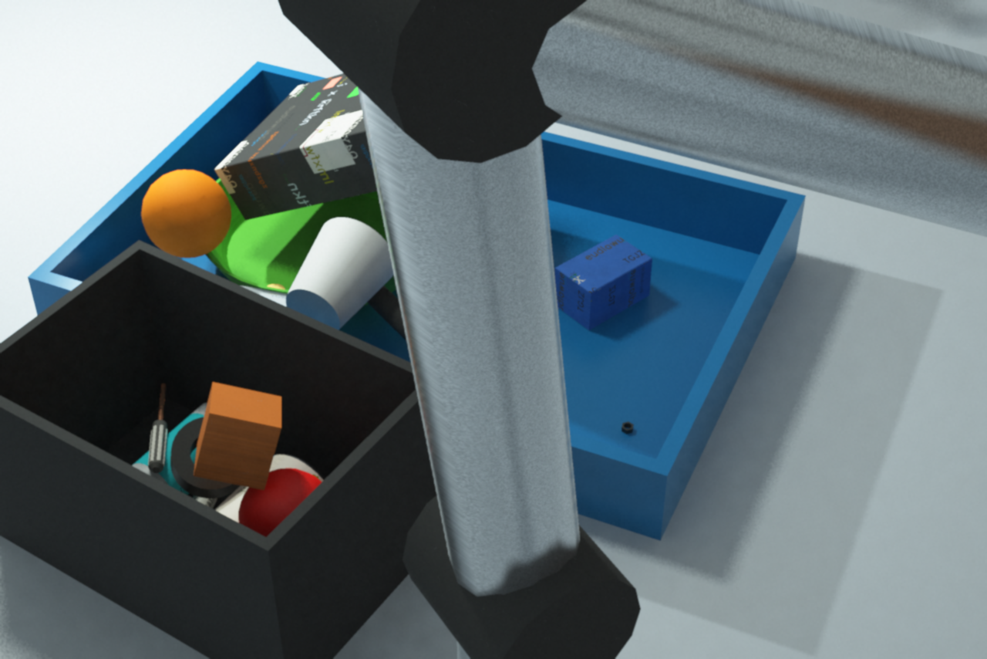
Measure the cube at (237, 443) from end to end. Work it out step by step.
Actual span ≈ 6.9 cm
Endpoints: (229, 482), (249, 390)
Apparent span = √((249 − 229)² + (482 − 390)²) = 94 px
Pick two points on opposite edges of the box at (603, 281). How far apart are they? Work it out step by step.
Actual span ≈ 6.5 cm
Endpoints: (586, 251), (620, 311)
Apparent span = √((620 − 586)² + (311 − 251)²) = 69 px
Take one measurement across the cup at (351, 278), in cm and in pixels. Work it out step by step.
Actual span ≈ 6.7 cm
Endpoints: (308, 256), (376, 292)
Apparent span = √((376 − 308)² + (292 − 256)²) = 77 px
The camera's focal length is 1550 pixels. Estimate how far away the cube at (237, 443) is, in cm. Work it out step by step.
Distance = focal length × actual span ÷ apparent span = 1550 × 6.9 ÷ 94 = 113.8 cm
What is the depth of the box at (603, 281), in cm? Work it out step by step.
Distance = focal length × actual span ÷ apparent span = 1550 × 6.5 ÷ 69 = 146.0 cm
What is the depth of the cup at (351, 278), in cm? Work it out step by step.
Distance = focal length × actual span ÷ apparent span = 1550 × 6.7 ÷ 77 = 134.9 cm
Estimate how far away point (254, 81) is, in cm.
162.8
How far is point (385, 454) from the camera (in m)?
1.104
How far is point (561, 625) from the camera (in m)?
0.900
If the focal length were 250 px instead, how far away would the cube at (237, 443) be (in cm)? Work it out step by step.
Distance = focal length × actual span ÷ apparent span = 250 × 6.9 ÷ 94 = 18.4 cm
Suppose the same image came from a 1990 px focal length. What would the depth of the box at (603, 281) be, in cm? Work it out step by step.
Distance = focal length × actual span ÷ apparent span = 1990 × 6.5 ÷ 69 = 187.5 cm
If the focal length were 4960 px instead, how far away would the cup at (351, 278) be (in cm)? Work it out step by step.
Distance = focal length × actual span ÷ apparent span = 4960 × 6.7 ÷ 77 = 431.6 cm
